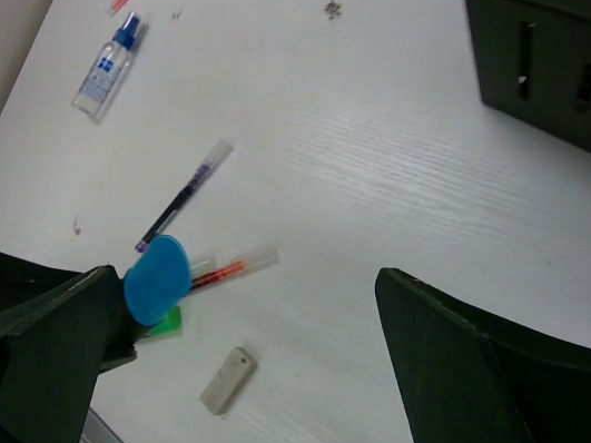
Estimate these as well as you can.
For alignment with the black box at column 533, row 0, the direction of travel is right.
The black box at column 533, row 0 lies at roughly 18.3 centimetres from the camera.
